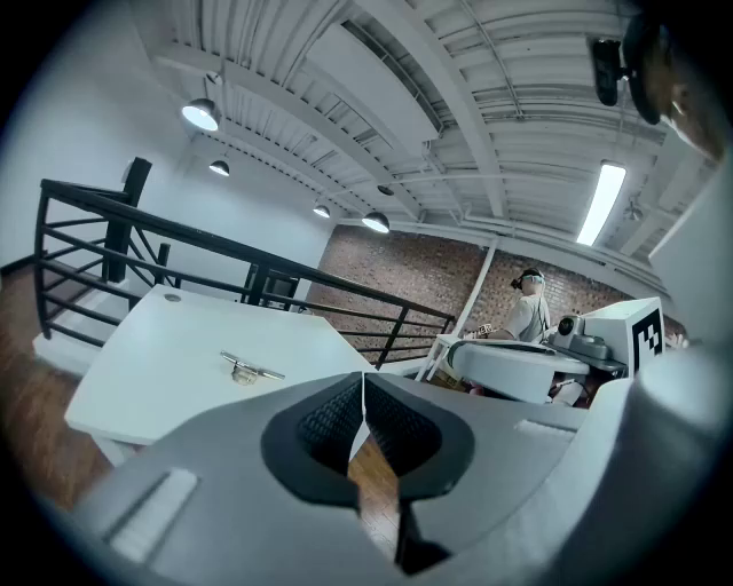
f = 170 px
Prompt: How far is the point at column 456, row 253 away from the point at column 462, row 251 in metres? Digits only.
Response: 0.12

Prompt: Based on this photo, what's the distance between the point at column 450, row 266 and the point at column 337, row 270 in metres? Digits only.
Response: 3.82

Prompt: Camera distance of the point at column 450, row 266 in metres? Digits only.
Response: 3.21

